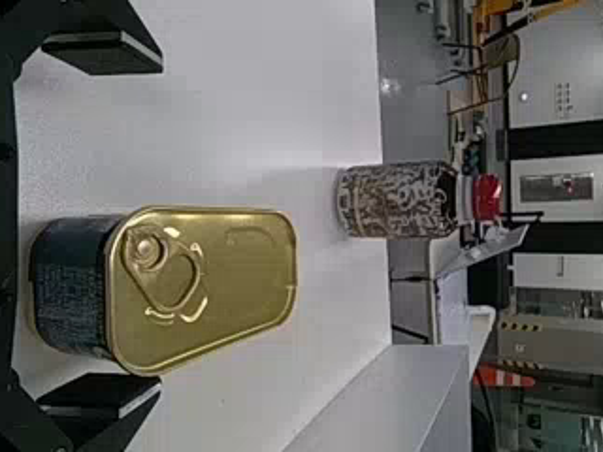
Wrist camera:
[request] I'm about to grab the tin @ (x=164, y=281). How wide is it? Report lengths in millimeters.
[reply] ~58 mm
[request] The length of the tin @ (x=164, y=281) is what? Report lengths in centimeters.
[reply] ~10.7 cm
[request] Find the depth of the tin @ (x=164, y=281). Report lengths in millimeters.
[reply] ~143 mm
